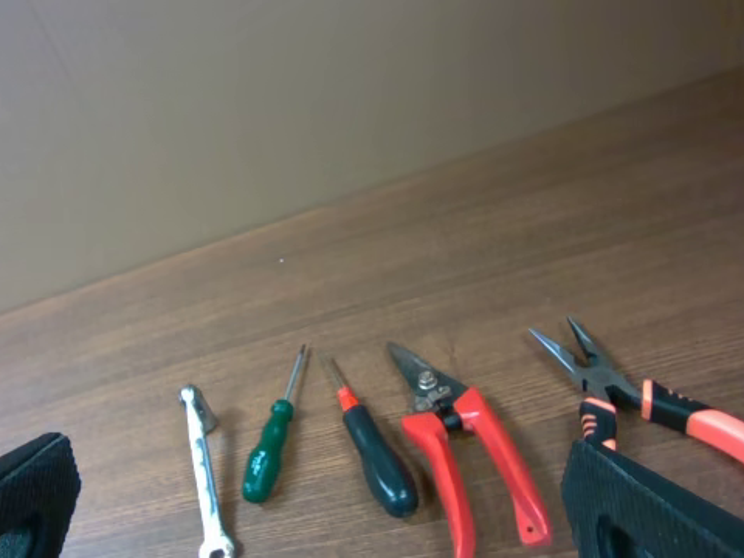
Q1. Which direction, left or right as seen by the camera, moves the silver wrench at x=202, y=420 horizontally farther from the black-and-red screwdriver at x=388, y=473?
A1. left

Q2. Starting at the green screwdriver at x=264, y=467 in the picture, which horizontal direction leads toward the black-and-red screwdriver at x=388, y=473, left or right?
A2. right

Q3. When adding a border on one side to centre the silver wrench at x=202, y=420, which side is left without a border, left or right?
A3. right

